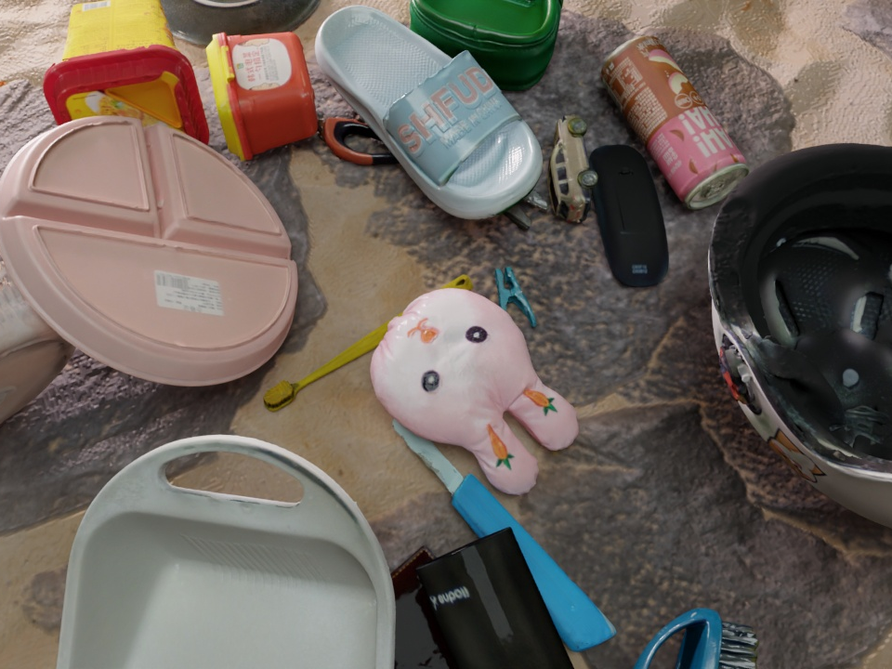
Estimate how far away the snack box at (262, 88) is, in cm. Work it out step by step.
Opposite edges: (222, 32), (250, 159)
True span parallel to the image plane ≈ 10.9 cm
Span in the image = √((250 − 222)² + (159 − 32)²) = 130 px
Focal length ≈ 850 px
Distance from the camera = focal length × true span / span in the image = 850 × 10.9 / 130 = 71.3 cm
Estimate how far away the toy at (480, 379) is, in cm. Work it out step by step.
Opposite edges: (387, 324), (569, 446)
True span parallel to the image plane ≈ 16.1 cm
Span in the image = √((569 − 387)² + (446 − 324)²) = 219 px
Distance from the camera = focal length × true span / span in the image = 850 × 16.1 / 219 = 62.5 cm
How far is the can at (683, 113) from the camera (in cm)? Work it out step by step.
Opposite edges: (619, 46), (725, 197)
True span parallel to the image plane ≈ 15.4 cm
Span in the image = √((725 − 619)² + (197 − 46)²) = 184 px
Distance from the camera = focal length × true span / span in the image = 850 × 15.4 / 184 = 71.1 cm
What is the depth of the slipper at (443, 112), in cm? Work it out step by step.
Opposite edges: (348, 5), (514, 204)
True span parallel to the image plane ≈ 21.2 cm
Span in the image = √((514 − 348)² + (204 − 5)²) = 259 px
Distance from the camera = focal length × true span / span in the image = 850 × 21.2 / 259 = 69.6 cm
